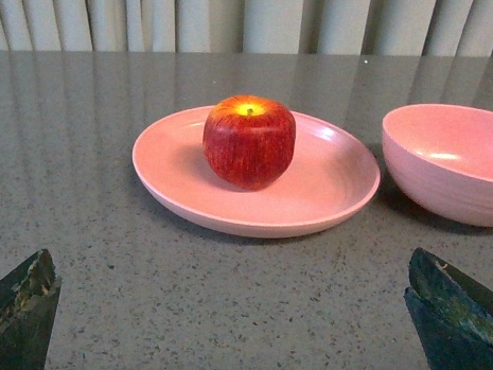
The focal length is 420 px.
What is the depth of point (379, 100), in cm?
54.1
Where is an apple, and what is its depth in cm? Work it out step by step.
Location: (248, 130)
Edges: (239, 186), (257, 96)
Apparent span = sqrt((257 - 239)^2 + (186 - 96)^2) = 92 px
Real span ≈ 7.2 cm
Distance = focal length * real span / apparent span = 420 * 7.2 / 92 = 32.9 cm
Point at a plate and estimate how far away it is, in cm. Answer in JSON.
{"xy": [331, 178], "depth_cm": 35.0}
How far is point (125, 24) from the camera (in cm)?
71.0
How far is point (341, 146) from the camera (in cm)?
37.1
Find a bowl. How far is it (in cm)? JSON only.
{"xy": [454, 157], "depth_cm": 37.0}
